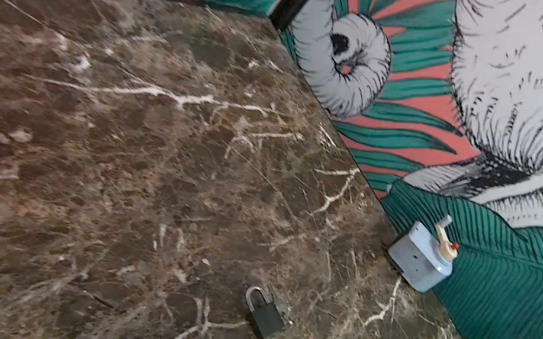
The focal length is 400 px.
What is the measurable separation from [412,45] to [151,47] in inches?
15.82

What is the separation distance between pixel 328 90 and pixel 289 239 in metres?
0.378

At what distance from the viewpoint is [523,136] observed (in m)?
0.565

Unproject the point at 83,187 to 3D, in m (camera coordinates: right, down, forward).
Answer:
(-0.156, 0.018, 0.379)

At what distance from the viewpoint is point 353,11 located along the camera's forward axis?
28.59 inches

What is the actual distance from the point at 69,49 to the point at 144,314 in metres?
0.261

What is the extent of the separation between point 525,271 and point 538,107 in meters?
0.248

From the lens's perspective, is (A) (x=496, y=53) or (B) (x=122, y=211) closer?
(B) (x=122, y=211)

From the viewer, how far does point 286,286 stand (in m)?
0.444

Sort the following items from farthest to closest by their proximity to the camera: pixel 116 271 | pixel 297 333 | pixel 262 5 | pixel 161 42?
pixel 262 5 > pixel 161 42 > pixel 297 333 > pixel 116 271

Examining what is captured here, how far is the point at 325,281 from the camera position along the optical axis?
1.595ft

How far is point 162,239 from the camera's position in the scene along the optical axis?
15.46 inches

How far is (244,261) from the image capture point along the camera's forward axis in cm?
43.2

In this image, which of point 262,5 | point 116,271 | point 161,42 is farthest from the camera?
point 262,5

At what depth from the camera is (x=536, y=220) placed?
56.6cm

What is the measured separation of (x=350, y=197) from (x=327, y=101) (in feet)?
0.778

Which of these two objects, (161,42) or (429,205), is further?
(429,205)

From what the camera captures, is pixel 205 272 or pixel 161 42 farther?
pixel 161 42

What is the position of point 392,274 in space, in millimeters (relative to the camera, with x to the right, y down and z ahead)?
(186, 150, 577)

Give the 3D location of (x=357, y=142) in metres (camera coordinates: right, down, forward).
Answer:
(0.169, -0.047, 0.756)

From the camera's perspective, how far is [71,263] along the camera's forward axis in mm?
337

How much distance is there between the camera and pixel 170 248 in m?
0.391

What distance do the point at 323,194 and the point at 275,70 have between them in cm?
21.5
